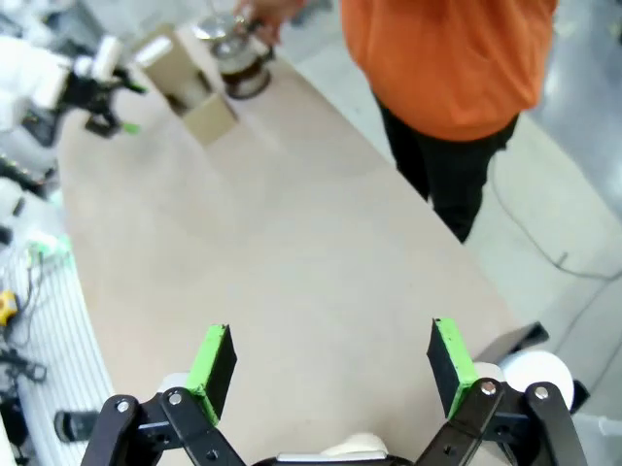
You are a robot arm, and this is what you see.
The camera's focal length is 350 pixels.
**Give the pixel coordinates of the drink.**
(x=245, y=74)

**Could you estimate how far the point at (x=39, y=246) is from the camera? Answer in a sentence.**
Seen from the camera, the point at (x=39, y=246) lies at a depth of 76.6 cm.

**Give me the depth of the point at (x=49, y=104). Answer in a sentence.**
The distance from the camera to the point at (x=49, y=104) comes out to 41.3 cm.

